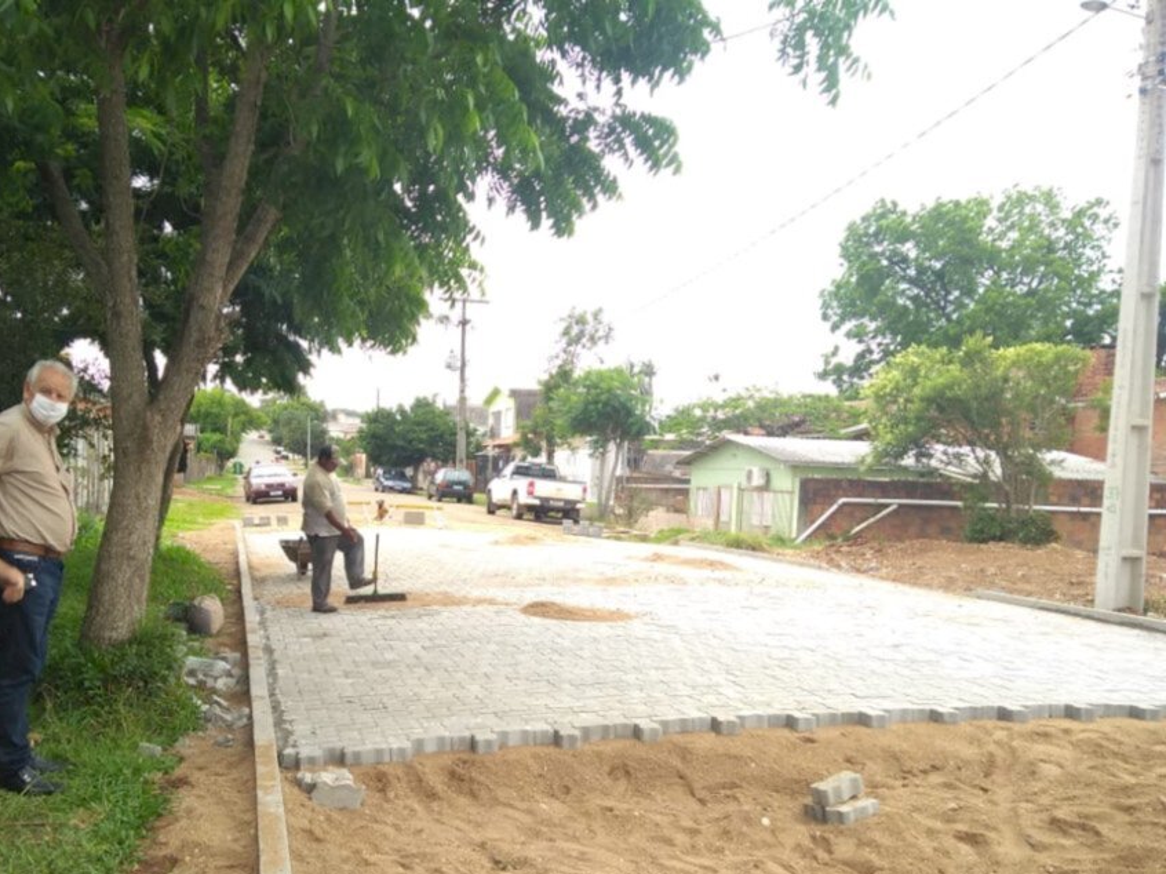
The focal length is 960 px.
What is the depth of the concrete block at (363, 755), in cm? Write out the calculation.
Edge pixels: (343, 758), (388, 754)
Actual size ≈ 23.9 cm
Size in the image = √((388 - 343)² + (758 - 754)²) = 45 px
Depth = focal length × actual size / size in the image = 960 × 23.9 / 45 = 509.9 cm
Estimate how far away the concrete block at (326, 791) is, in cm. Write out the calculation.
Edge pixels: (300, 787), (364, 789)
Actual size ≈ 30.3 cm
Size in the image = √((364 - 300)² + (789 - 787)²) = 64 px
Depth = focal length × actual size / size in the image = 960 × 30.3 / 64 = 454.5 cm
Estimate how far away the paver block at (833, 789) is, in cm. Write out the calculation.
Edge pixels: (812, 800), (863, 779)
Actual size ≈ 26.6 cm
Size in the image = √((863 - 812)² + (800 - 779)²) = 55 px
Depth = focal length × actual size / size in the image = 960 × 26.6 / 55 = 464.3 cm
